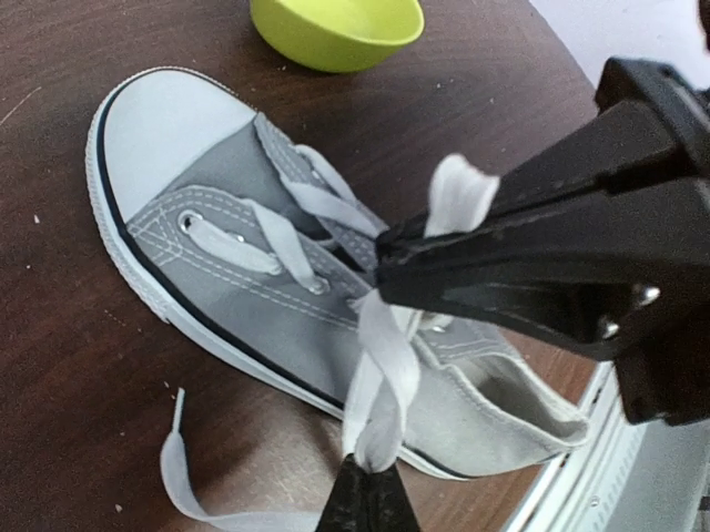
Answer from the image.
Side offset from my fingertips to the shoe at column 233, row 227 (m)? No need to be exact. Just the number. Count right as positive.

-0.04

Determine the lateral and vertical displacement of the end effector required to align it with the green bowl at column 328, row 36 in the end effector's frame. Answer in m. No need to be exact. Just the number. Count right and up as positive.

[-0.02, 0.13]

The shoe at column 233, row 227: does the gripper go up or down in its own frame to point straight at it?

up

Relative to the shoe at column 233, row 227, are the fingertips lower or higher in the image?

lower

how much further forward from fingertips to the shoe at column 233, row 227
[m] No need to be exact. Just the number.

0.05

